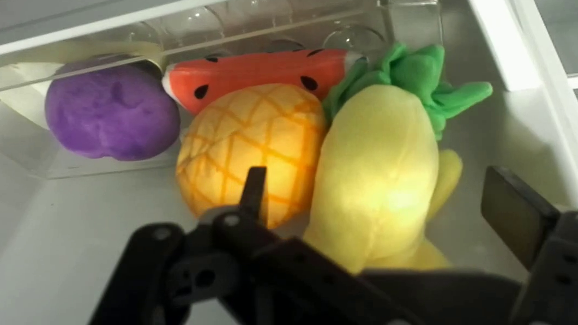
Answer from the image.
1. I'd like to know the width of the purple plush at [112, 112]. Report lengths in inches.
3.2 inches
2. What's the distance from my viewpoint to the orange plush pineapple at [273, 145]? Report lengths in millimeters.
192 millimeters
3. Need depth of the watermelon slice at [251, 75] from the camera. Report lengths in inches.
10.0 inches
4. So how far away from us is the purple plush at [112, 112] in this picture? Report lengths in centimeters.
25.4 centimeters
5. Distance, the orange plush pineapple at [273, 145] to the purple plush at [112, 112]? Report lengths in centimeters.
12.4 centimeters
